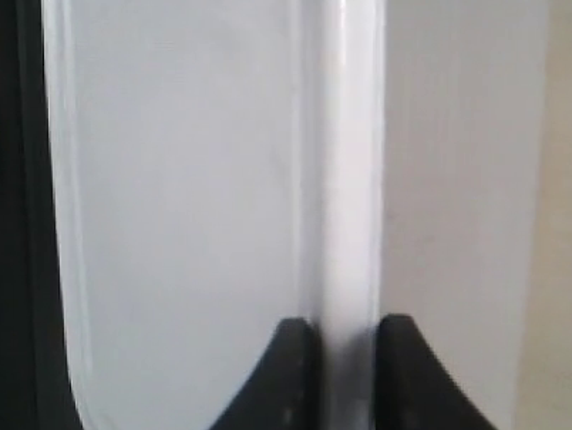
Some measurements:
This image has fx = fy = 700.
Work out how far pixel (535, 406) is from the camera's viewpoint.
160 mm

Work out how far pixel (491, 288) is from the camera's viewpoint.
167 mm

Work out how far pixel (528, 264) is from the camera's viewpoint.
158 mm

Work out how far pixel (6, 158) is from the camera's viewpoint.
329 mm

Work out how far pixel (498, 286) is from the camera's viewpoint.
165 mm

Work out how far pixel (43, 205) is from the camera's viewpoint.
339 mm

